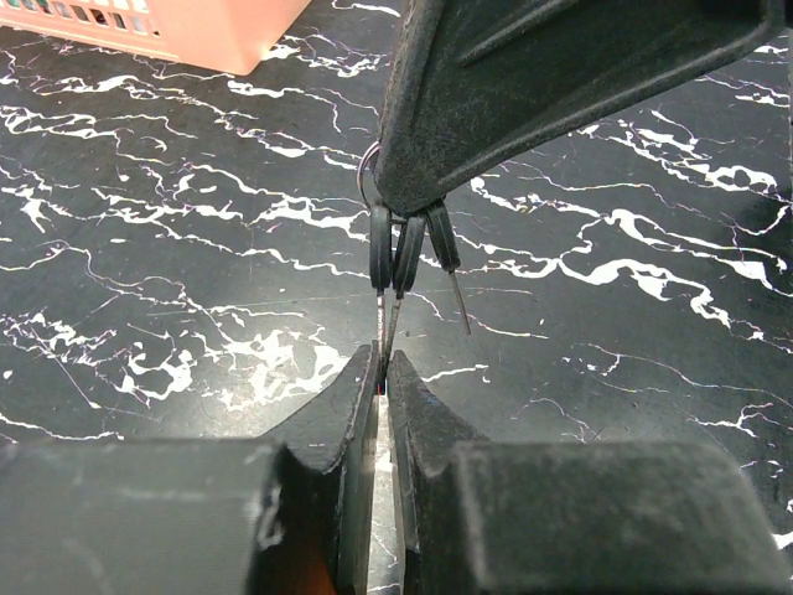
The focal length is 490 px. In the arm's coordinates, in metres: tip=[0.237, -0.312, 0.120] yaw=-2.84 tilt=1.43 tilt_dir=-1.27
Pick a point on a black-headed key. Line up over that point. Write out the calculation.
Black-headed key: pixel (441, 234)
Spot straight below the gripper: (390, 455)
Offset right in the picture ≈ 0.016 m
Offset up in the picture ≈ 0.016 m
Picture right, in the arm's axes = (cos(yaw), sin(yaw)) = (cos(-2.84), sin(-2.84)) = (-0.955, -0.297)
Picture up, in the arm's axes = (-sin(yaw), cos(yaw)) = (0.297, -0.955)
Move = offset right × picture right + offset up × picture up = 0.016 × (-0.955, -0.297) + 0.016 × (0.297, -0.955) = (-0.011, -0.020) m
Target = tip + move = (0.237, -0.312) + (-0.011, -0.020) = (0.226, -0.332) m
Distance to move = √((-0.011)² + (-0.020)²) = 0.023 m
Already lined up (within 0.02 m)? 0.023 ≥ 0.02, so no
